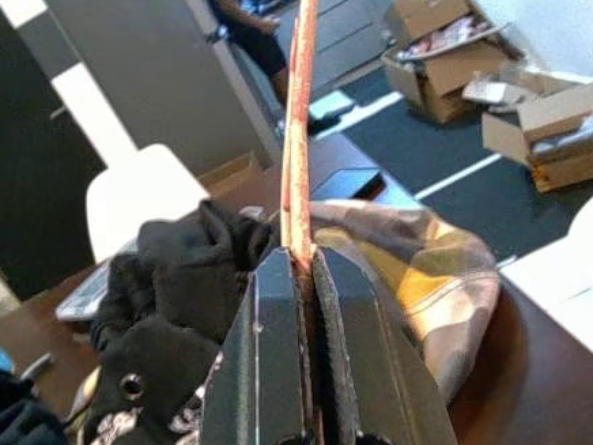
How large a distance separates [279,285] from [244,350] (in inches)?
0.58

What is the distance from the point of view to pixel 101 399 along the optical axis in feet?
0.989

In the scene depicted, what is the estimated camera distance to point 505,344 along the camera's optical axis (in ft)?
1.032

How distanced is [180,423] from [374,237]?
0.577 ft

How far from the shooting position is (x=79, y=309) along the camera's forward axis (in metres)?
0.568

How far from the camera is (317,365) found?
85 millimetres

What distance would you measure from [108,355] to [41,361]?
36.4cm

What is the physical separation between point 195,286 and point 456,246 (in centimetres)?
17.2

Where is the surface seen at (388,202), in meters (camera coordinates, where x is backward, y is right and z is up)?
(-0.525, 0.086, 0.020)

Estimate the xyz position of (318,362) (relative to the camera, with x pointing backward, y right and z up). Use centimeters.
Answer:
(-8.6, 0.3, -2.1)

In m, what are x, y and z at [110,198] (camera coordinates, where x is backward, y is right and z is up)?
(-1.264, -0.436, 0.057)

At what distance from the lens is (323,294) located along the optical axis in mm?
92

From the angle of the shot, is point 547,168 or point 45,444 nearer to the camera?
point 45,444

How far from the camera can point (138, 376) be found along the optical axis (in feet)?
0.956

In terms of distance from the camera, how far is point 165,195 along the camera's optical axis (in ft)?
4.047

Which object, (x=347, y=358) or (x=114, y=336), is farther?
(x=114, y=336)

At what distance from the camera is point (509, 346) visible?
313mm

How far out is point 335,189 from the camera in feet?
1.969

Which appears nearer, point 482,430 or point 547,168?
point 482,430

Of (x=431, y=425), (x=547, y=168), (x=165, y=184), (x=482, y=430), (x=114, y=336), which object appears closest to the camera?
(x=431, y=425)

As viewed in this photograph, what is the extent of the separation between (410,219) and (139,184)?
96.1cm

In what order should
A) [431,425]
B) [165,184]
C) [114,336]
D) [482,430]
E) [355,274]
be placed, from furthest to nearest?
[165,184] > [114,336] > [482,430] > [355,274] > [431,425]
